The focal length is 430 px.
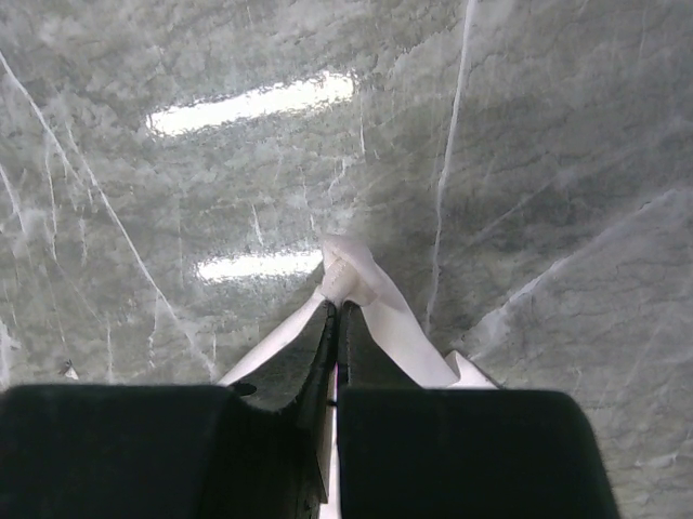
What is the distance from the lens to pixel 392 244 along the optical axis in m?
0.172

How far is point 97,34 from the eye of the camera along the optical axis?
0.520ft

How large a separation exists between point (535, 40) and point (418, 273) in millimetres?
92

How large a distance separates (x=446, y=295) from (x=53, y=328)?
0.210m

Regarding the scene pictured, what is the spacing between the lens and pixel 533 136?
14.6cm

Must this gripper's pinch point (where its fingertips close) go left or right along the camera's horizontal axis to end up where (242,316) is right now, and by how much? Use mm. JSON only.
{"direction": "left", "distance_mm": 48}

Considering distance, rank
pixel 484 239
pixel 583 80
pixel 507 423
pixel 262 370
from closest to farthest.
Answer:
pixel 507 423 < pixel 262 370 < pixel 583 80 < pixel 484 239

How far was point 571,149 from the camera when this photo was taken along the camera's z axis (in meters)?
0.145

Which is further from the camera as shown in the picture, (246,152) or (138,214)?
(138,214)

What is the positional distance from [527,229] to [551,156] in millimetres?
28

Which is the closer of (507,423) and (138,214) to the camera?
(507,423)

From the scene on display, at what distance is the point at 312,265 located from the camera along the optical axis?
18.3 centimetres

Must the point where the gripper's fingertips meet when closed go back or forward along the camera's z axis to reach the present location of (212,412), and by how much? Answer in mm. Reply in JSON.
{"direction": "back", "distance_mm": 117}

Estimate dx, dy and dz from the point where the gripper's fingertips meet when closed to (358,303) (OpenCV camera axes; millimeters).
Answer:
(7, -2, 4)

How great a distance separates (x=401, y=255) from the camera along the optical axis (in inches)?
6.83

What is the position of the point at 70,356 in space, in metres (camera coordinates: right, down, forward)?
(-0.160, 0.056, 0.236)

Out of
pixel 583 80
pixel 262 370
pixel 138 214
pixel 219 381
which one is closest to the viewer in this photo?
pixel 262 370

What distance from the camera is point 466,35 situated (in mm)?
137

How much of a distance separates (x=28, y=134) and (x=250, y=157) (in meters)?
0.102

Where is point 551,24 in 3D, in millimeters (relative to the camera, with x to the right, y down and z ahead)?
(61, -73, 131)

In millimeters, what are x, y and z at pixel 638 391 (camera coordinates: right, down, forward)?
(120, 57, 179)

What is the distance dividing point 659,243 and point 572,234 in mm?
30

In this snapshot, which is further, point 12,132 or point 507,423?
point 12,132

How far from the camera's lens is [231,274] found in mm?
193

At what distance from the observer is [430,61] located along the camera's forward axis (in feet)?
0.466

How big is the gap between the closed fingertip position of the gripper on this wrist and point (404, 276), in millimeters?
39
